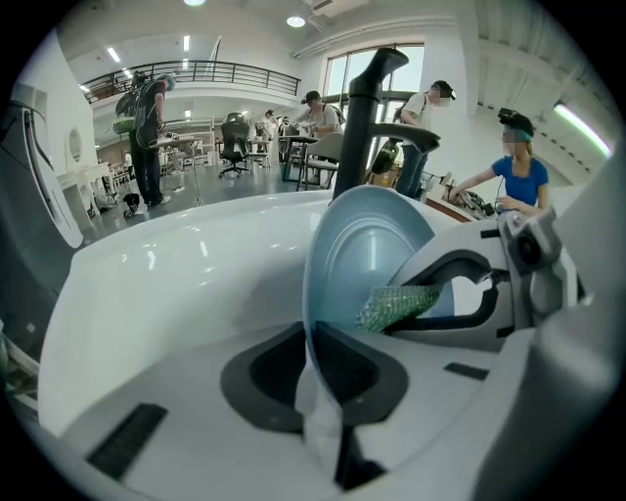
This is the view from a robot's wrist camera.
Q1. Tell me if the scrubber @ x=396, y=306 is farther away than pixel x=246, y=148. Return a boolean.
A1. False

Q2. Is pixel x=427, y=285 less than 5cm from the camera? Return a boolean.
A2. False

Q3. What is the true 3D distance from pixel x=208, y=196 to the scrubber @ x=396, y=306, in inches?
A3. Somewhere around 80.6in.

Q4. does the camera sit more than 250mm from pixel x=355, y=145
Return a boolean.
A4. False

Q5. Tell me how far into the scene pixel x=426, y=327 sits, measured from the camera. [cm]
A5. About 8.5cm.

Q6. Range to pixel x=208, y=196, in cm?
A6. It's 152.3cm away.

